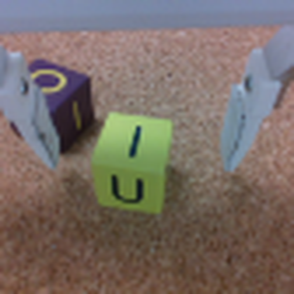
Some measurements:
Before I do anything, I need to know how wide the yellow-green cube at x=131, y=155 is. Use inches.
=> 1.2
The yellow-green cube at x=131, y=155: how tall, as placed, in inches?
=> 1.4
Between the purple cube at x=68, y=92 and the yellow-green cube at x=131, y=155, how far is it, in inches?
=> 2.1
